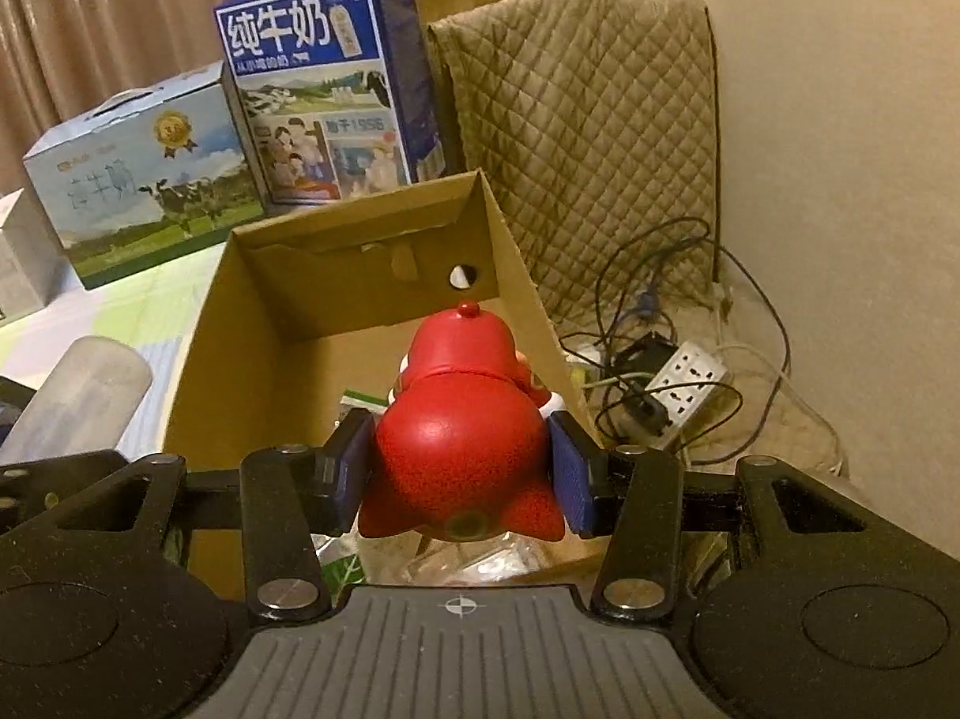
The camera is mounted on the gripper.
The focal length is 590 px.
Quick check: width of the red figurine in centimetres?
3.6 cm.
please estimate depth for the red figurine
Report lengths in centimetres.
12.0 cm.
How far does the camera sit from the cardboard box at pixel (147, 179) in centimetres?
62.8 cm.
